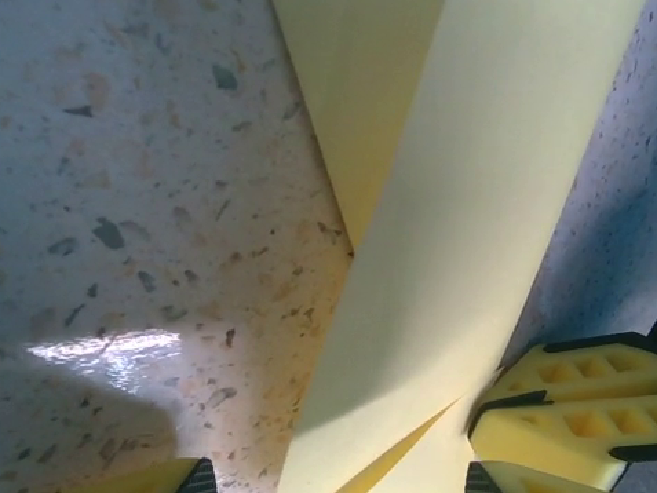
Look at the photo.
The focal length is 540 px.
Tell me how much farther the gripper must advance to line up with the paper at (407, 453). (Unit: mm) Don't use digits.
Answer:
Forty-four millimetres.
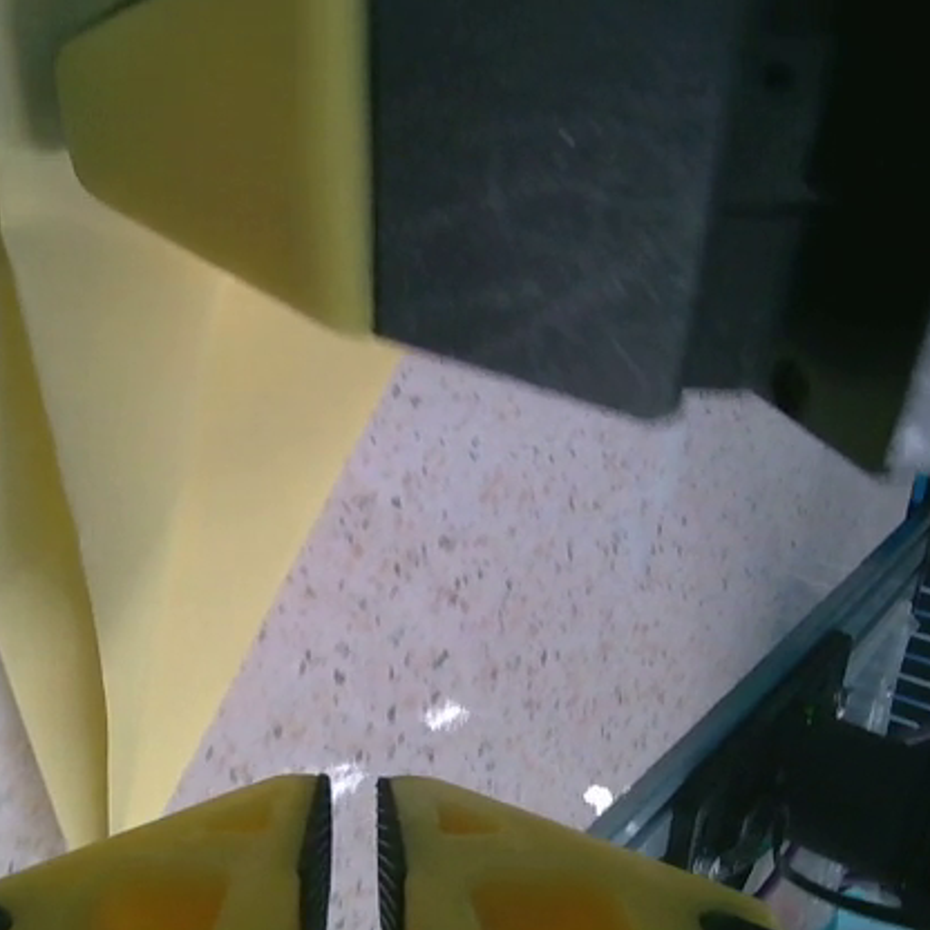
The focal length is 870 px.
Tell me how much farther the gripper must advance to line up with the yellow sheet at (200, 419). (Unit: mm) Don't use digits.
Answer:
Fifty-six millimetres.
